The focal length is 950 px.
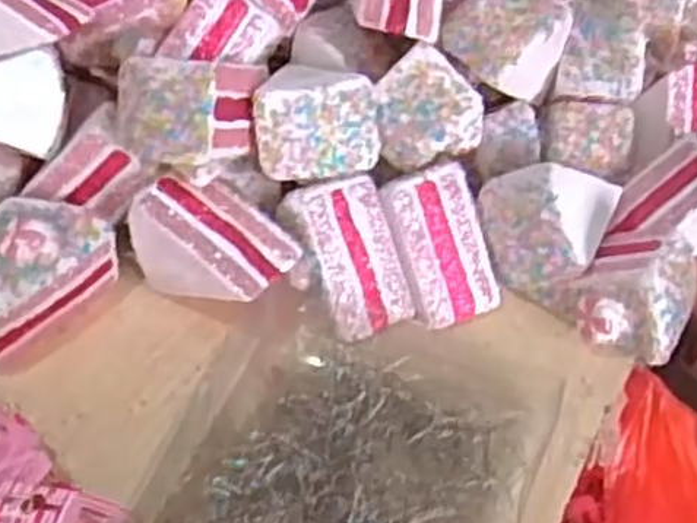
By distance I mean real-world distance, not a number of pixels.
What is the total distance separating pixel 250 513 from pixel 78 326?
0.540 ft

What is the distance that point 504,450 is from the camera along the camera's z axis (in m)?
0.509

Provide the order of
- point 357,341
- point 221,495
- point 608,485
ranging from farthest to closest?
point 608,485 > point 357,341 > point 221,495

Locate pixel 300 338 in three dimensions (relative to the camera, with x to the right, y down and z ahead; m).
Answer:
(-0.028, 0.045, 0.558)

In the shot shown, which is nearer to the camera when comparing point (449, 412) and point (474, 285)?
point (449, 412)

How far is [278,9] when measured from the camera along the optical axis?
1.946 feet

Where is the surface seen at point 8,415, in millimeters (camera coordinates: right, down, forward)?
(-179, 81, 500)

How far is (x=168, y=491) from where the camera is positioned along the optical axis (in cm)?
48.3

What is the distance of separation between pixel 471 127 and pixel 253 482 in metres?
0.244

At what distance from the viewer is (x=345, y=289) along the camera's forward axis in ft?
1.818

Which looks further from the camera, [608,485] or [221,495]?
[608,485]

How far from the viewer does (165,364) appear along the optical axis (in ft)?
1.778

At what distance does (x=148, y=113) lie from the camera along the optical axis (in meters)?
0.508

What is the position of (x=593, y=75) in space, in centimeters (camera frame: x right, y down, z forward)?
(16.1, -12.2, 62.2)

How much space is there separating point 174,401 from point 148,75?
17.7 cm

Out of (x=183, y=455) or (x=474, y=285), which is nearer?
(x=183, y=455)

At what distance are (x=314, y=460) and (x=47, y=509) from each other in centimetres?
13.1

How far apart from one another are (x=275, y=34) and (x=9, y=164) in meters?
0.179

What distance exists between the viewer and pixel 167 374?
0.537m

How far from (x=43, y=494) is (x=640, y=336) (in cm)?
33.6

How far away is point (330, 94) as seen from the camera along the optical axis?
0.539 meters

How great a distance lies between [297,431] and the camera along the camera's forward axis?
0.501m

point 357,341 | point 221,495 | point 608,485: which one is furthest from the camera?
point 608,485
